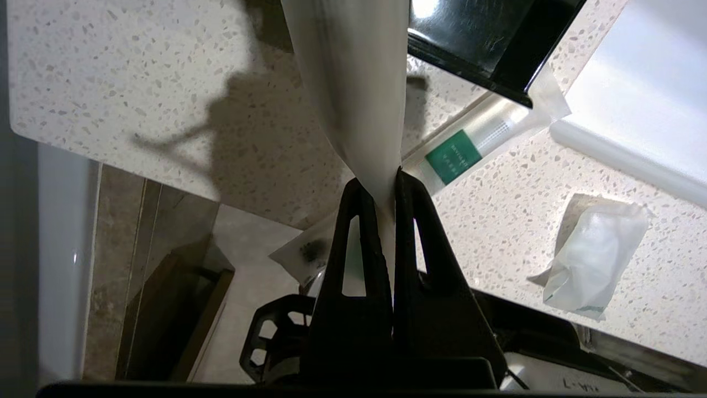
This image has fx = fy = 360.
### For the green-labelled packet seen at (469, 149), is its width over 1 centimetre? Write 1 for yes and 0 for no.
1

### depth from camera for the green-labelled packet seen at (469, 149)
(Unit: centimeters) Number only.
22.1

